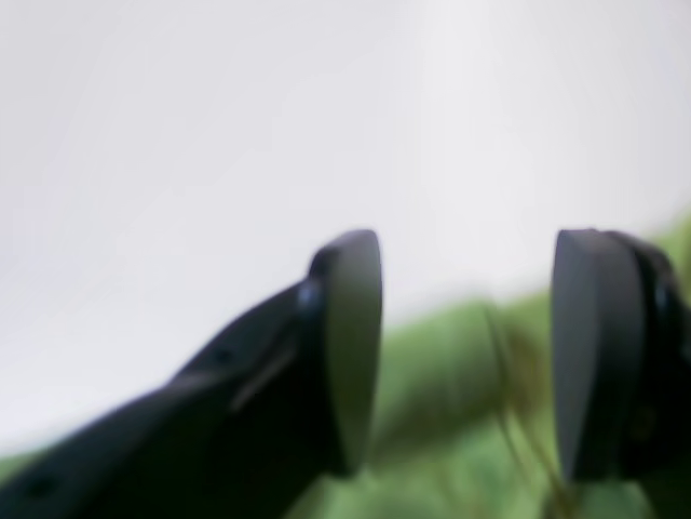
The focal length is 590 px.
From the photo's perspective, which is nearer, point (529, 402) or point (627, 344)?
point (627, 344)

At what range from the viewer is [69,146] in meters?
0.279

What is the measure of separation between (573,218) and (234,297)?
0.481ft

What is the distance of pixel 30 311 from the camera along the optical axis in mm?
240

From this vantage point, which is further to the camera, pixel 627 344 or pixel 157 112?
pixel 157 112

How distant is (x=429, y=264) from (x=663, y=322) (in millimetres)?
168

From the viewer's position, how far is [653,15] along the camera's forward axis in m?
0.326

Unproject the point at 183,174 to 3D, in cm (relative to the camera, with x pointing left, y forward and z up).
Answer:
(6.5, 27.0, 3.5)

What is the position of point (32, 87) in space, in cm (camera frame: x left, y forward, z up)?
(13.2, 29.7, 7.4)

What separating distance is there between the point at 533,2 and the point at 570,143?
0.108 metres

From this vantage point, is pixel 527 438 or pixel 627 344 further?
pixel 527 438

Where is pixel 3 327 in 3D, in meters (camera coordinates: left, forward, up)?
(0.118, 0.237, -0.025)

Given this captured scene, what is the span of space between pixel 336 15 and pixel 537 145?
0.128 m

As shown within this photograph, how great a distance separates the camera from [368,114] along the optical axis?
11.34 inches

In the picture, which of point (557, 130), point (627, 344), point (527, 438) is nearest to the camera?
point (627, 344)

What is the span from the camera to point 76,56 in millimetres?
307

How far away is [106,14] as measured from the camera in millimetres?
323

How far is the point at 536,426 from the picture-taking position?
19.5 cm

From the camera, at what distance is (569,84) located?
0.972ft

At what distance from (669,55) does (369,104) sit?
0.173 meters

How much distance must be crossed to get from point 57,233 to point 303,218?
0.304 feet

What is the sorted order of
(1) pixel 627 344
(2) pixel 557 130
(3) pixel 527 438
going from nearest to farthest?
(1) pixel 627 344 → (3) pixel 527 438 → (2) pixel 557 130

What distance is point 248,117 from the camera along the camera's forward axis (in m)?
0.286
